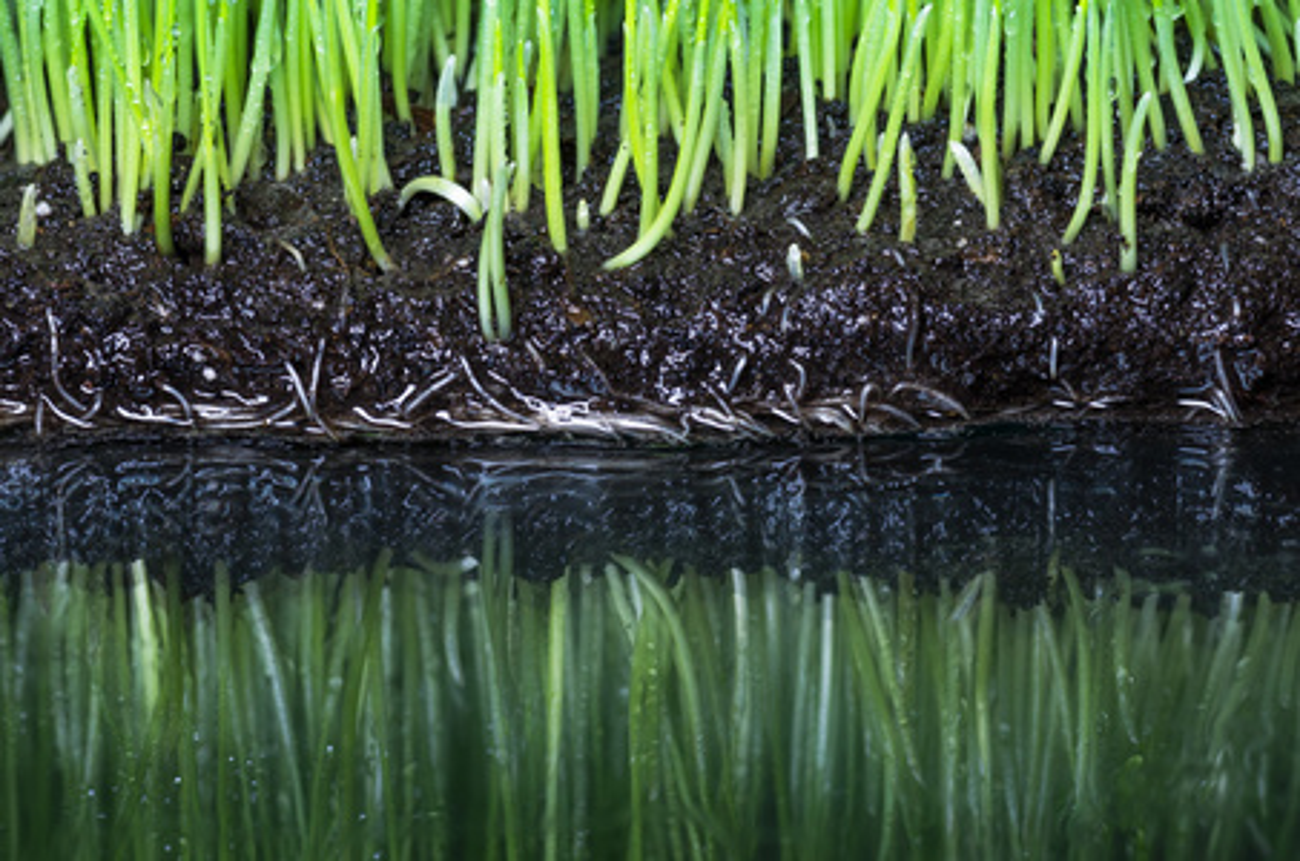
Estimate the true distance between the spot at x=647, y=365 and the sprout near x=1132, y=185.
1. 0.072 meters 2. 0.024 meters 3. 0.042 meters
1. 0.072 meters
Need depth of the spot at x=216, y=256 from the camera.
1. 0.106 meters 2. 0.181 meters 3. 0.311 meters
3. 0.311 meters
How far do you reckon the spot at x=216, y=256 is from the spot at x=575, y=403?
1. 0.055 meters 2. 0.100 meters
1. 0.055 meters
What's the camera's distance to the sprout near x=1132, y=185?
1. 0.191 meters 2. 0.307 meters
2. 0.307 meters
